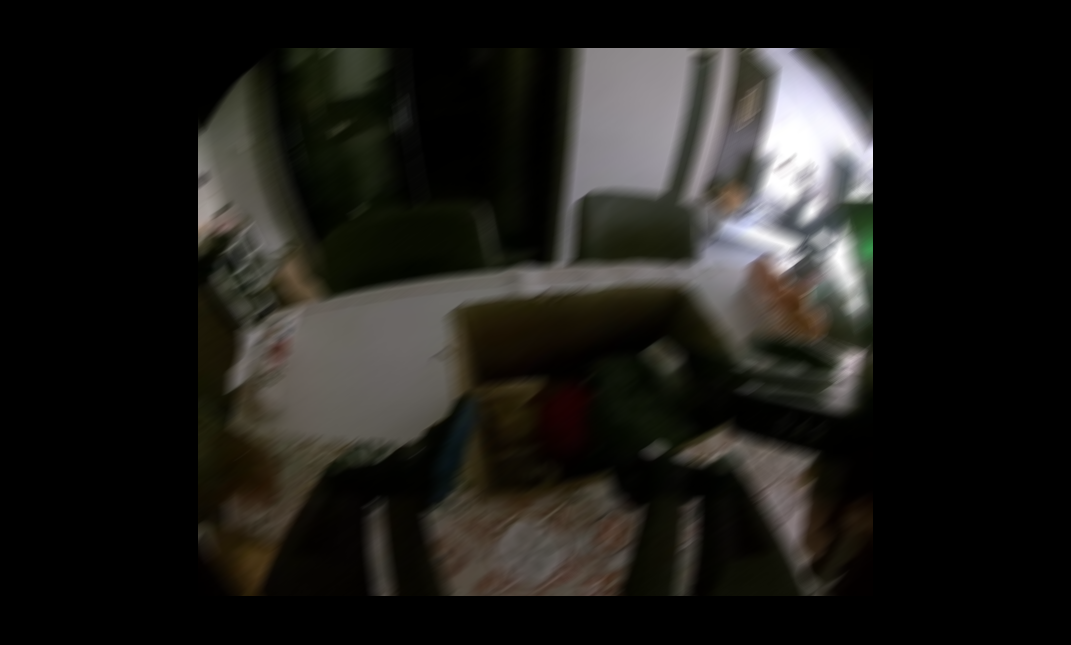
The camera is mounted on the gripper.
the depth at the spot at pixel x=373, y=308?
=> ~0.406 meters.
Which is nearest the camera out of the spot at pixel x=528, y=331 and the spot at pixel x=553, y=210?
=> The spot at pixel x=528, y=331.
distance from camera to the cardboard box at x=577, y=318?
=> ~0.241 meters.
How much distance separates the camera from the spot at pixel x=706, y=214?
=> ~1.915 meters.
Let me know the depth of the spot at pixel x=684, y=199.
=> ~2.218 meters.
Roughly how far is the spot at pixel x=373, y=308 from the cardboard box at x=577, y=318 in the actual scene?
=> ~0.372 meters.
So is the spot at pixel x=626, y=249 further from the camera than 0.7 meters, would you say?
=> No.
